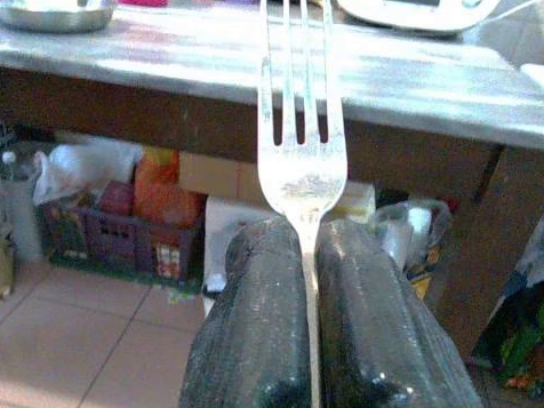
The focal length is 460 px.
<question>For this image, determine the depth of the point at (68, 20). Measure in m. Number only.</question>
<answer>0.511</answer>
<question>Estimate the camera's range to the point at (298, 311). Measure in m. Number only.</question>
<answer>0.066</answer>
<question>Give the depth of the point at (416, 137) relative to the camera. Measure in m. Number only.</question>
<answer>0.458</answer>
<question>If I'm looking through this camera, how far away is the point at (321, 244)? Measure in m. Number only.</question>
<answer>0.089</answer>
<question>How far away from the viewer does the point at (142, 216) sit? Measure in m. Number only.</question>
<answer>1.118</answer>
